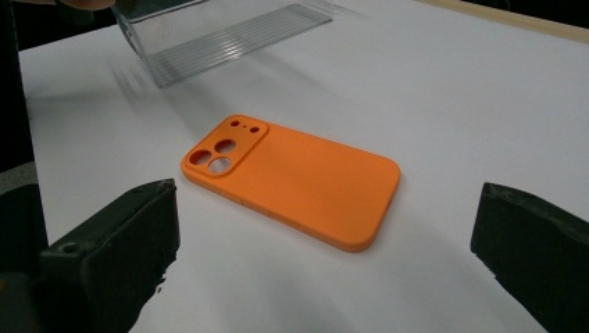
(1) Estimate the real-world distance between the case at 295,178 and pixel 492,60. (Unit: meters) Use a full sentence.
Solution: Measured in 3D, the distance from the case at 295,178 to pixel 492,60 is 0.254 metres.
(2) Estimate the real-world distance between pixel 257,103 and pixel 95,35. (Unit: meters) Use a full sentence.
Solution: Measured in 3D, the distance from pixel 257,103 to pixel 95,35 is 0.369 metres.
(3) Estimate the real-world distance between pixel 416,226 and pixel 566,311. (Unit: meters) Use a full sentence.
Solution: Measured in 3D, the distance from pixel 416,226 to pixel 566,311 is 0.121 metres.
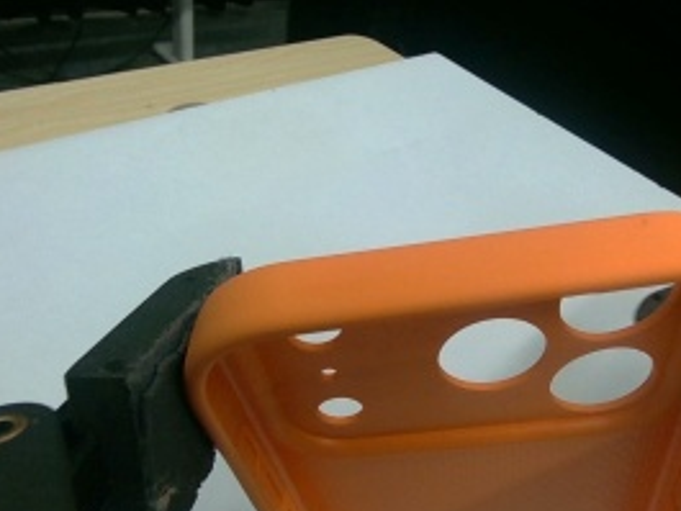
(4) Estimate the real-world distance between pixel 376,368 and pixel 456,26. (Unit: meters) Use a full sentence.
Solution: Measured in 3D, the distance from pixel 376,368 to pixel 456,26 is 1.191 metres.
(5) Estimate the real-world distance between pixel 245,394 and pixel 466,6. (Unit: meters) Use a full sentence.
Solution: Measured in 3D, the distance from pixel 245,394 to pixel 466,6 is 1.175 metres.
(6) Estimate the real-world distance between pixel 607,327 and pixel 206,378. (Unit: meters) Use a full sentence.
Solution: Measured in 3D, the distance from pixel 607,327 to pixel 206,378 is 0.278 metres.
